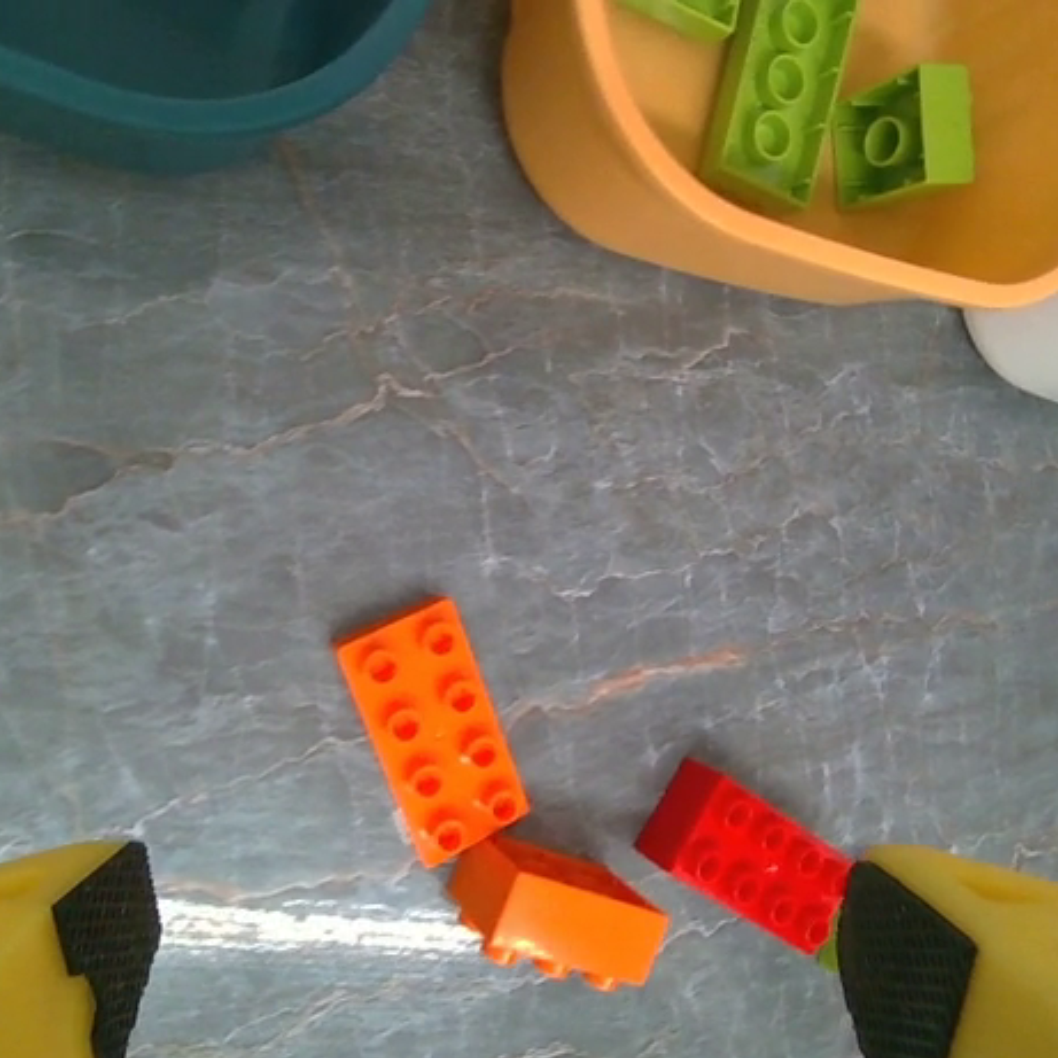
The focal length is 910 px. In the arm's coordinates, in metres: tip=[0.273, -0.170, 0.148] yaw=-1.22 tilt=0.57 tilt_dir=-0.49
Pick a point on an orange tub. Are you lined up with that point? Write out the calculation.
Orange tub: pixel (607, 90)
Spot straight below the gripper: (259, 658)
Error right in the picture: about 0.057 m
Error up in the picture: about 0.115 m
Picture right, in the arm's axes = (cos(yaw), sin(yaw)) = (cos(-1.22), sin(-1.22)) = (0.344, -0.939)
Picture up, in the arm's axes = (-sin(yaw), cos(yaw)) = (0.939, 0.344)
Move = error right * picture right + error up * picture up = 0.057 * (0.344, -0.939) + 0.115 * (0.939, 0.344) = (0.128, -0.014) m
Goal = tip + move = (0.273, -0.170) + (0.128, -0.014) = (0.401, -0.184) m
Distance to move = sqrt(0.128^2 + (-0.014)^2) = 0.129 m
Lined up (within 0.02 m)? 0.129 >= 0.02, so no
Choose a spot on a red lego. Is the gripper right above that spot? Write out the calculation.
Red lego: pixel (714, 836)
Spot straight below the gripper: (259, 658)
Error right in the picture: about 0.120 m
Error up in the picture: about -0.060 m
Picture right, in the arm's axes = (cos(yaw), sin(yaw)) = (cos(-1.22), sin(-1.22)) = (0.344, -0.939)
Picture up, in the arm's axes = (-sin(yaw), cos(yaw)) = (0.939, 0.344)
Move = error right * picture right + error up * picture up = 0.120 * (0.344, -0.939) + (-0.060) * (0.939, 0.344) = (-0.015, -0.133) m
Goal = tip + move = (0.273, -0.170) + (-0.015, -0.133) = (0.258, -0.303) m
Distance to move = sqrt((-0.015)^2 + (-0.133)^2) = 0.134 m
Lined up (within 0.02 m)? 0.134 >= 0.02, so no
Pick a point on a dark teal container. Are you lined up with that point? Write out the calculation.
Dark teal container: pixel (226, 58)
Spot straight below the gripper: (259, 658)
Error right in the picture: about -0.004 m
Error up in the picture: about 0.138 m
Picture right, in the arm's axes = (cos(yaw), sin(yaw)) = (cos(-1.22), sin(-1.22)) = (0.344, -0.939)
Picture up, in the arm's axes = (-sin(yaw), cos(yaw)) = (0.939, 0.344)
Move = error right * picture right + error up * picture up = -0.004 * (0.344, -0.939) + 0.138 * (0.939, 0.344) = (0.128, 0.051) m
Goal = tip + move = (0.273, -0.170) + (0.128, 0.051) = (0.401, -0.119) m
Distance to move = sqrt(0.128^2 + 0.051^2) = 0.138 m
Lined up (within 0.02 m)? 0.138 >= 0.02, so no
